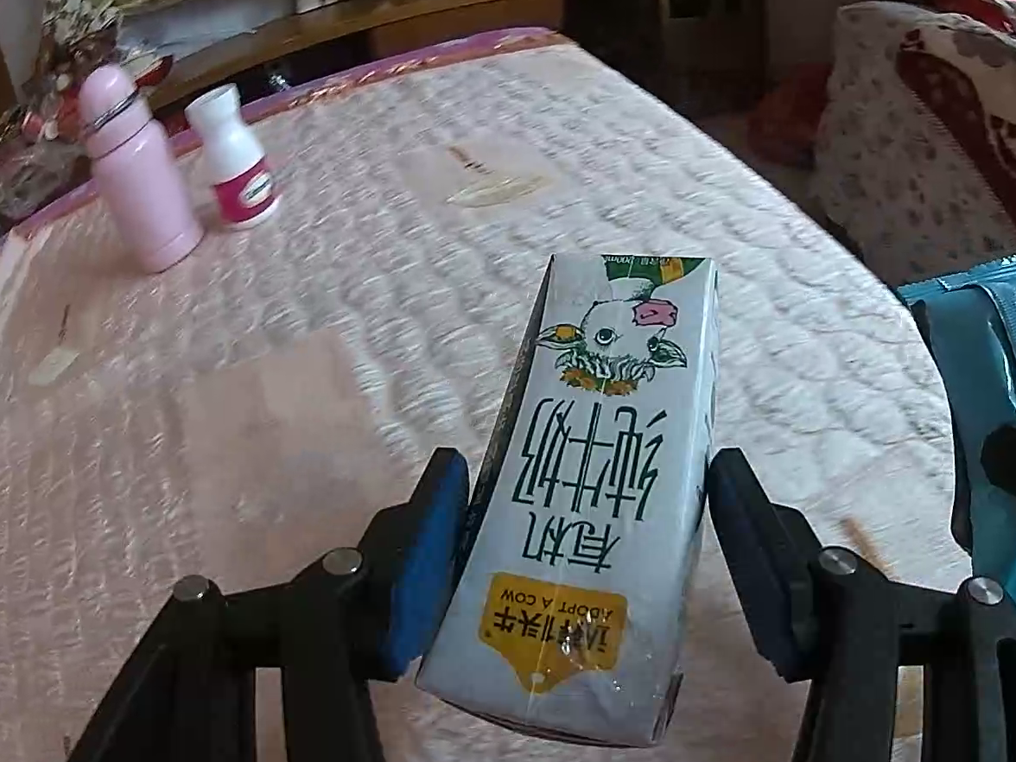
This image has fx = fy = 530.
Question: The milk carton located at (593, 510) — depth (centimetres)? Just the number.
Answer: 9.8

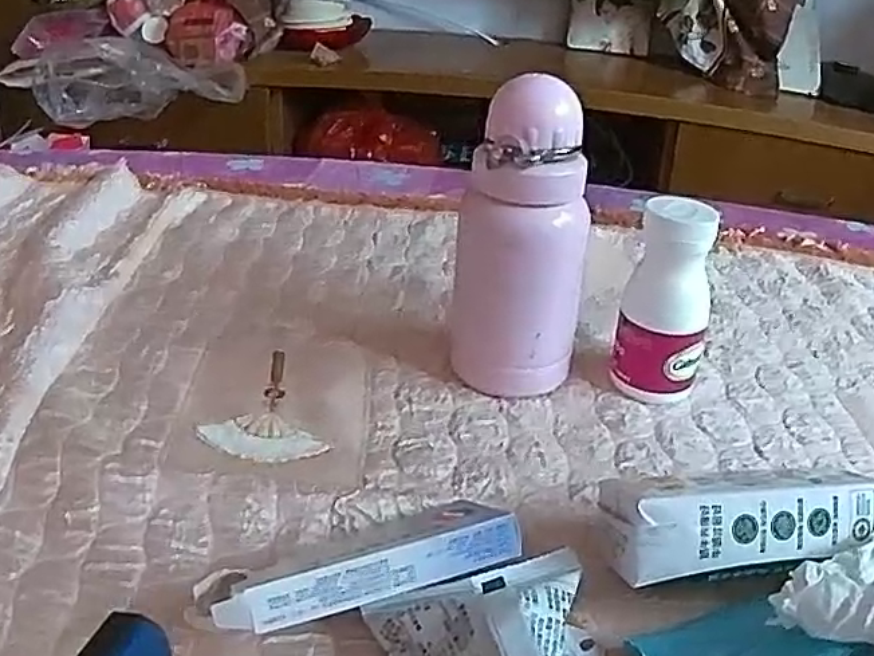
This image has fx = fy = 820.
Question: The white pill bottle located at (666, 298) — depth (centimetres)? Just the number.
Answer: 42.6

